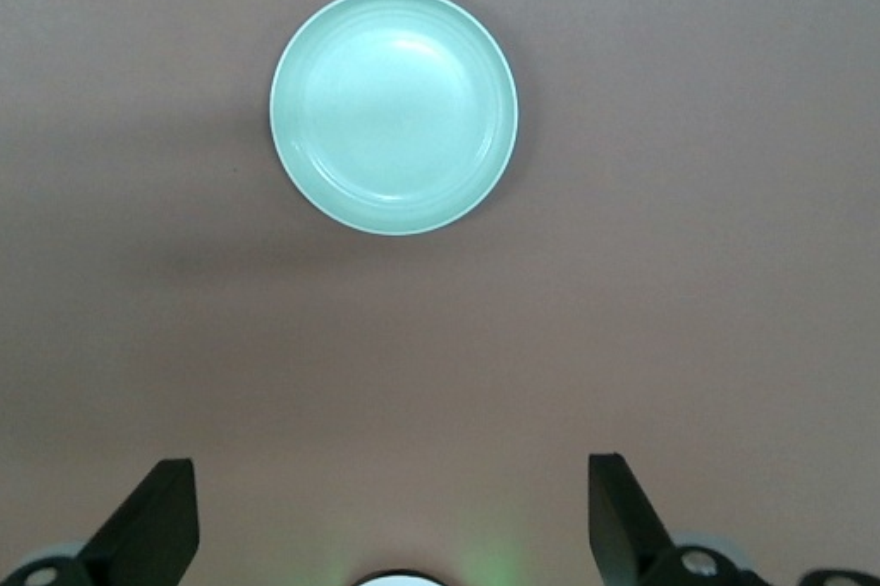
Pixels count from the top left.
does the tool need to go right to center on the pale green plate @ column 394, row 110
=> No
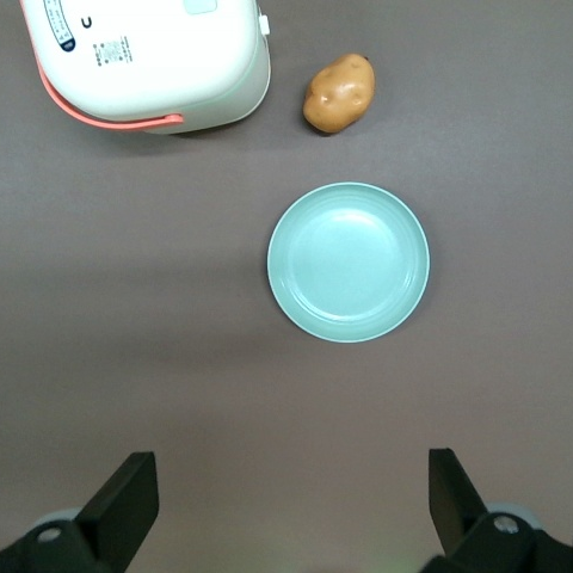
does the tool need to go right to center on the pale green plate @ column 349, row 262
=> Yes
